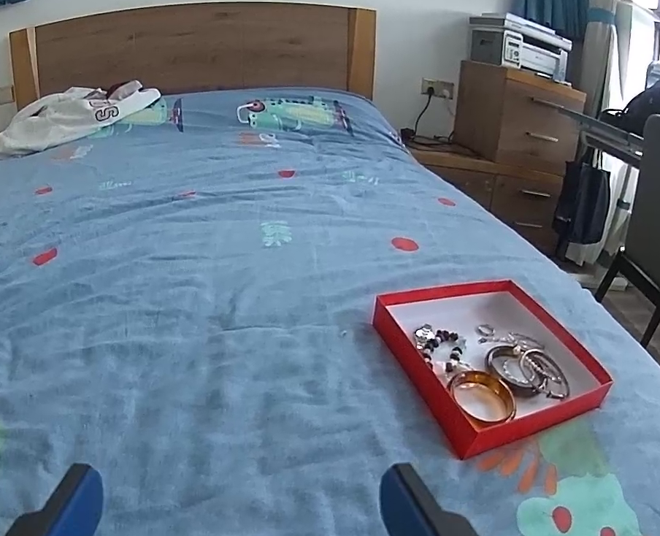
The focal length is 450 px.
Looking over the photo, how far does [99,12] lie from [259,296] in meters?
1.733

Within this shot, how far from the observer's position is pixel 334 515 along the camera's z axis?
287 millimetres

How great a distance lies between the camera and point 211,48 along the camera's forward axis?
1.691 m

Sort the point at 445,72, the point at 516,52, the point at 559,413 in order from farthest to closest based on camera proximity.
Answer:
the point at 445,72 → the point at 516,52 → the point at 559,413

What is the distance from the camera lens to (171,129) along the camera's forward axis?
1358 millimetres

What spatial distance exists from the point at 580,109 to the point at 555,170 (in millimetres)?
334

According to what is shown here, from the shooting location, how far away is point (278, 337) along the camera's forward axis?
453 mm

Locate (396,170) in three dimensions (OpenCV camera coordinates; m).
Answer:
(0.177, -0.256, 1.151)

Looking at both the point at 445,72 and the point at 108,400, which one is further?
the point at 445,72

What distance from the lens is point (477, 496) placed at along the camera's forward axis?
31.3 centimetres

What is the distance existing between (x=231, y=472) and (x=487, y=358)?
295 mm

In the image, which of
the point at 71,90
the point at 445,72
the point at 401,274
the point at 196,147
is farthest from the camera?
the point at 445,72

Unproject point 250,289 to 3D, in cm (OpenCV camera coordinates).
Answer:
(-9.5, 2.6, 53.4)

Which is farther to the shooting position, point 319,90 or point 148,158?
point 319,90

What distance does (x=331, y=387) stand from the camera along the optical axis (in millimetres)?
396

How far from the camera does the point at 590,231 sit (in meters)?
1.759

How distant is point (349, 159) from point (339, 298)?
718mm

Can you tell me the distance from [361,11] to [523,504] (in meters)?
1.940

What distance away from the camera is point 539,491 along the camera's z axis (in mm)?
320

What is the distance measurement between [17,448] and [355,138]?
53.24 inches

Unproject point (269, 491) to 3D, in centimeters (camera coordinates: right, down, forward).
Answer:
(-4.1, 16.3, 29.8)

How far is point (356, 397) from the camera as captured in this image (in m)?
0.388

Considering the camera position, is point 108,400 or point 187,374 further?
point 187,374
